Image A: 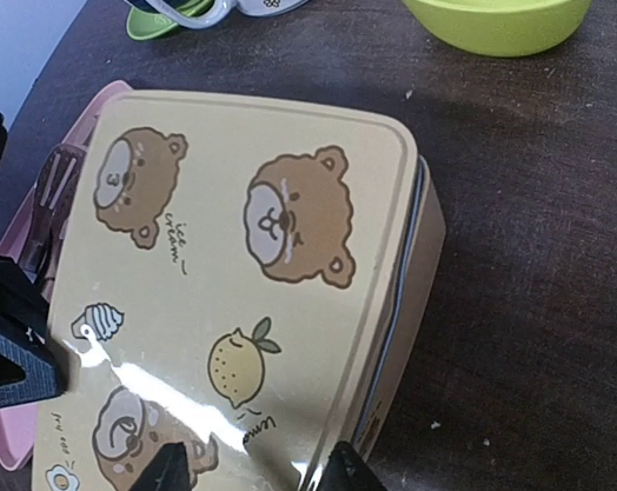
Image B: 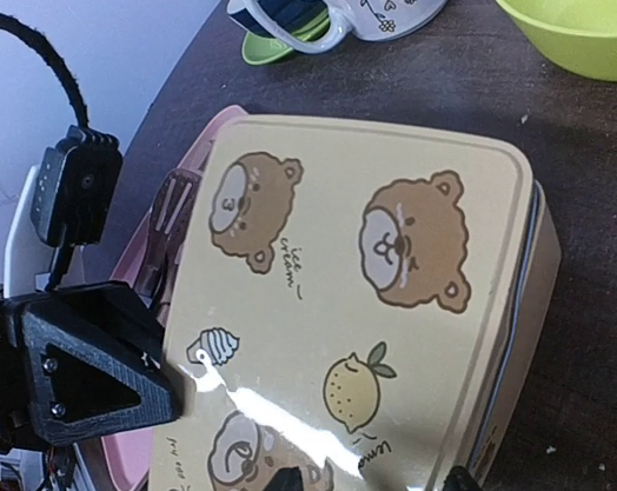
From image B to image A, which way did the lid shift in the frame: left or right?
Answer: left
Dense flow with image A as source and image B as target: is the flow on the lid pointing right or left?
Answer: right
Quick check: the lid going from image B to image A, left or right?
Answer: left
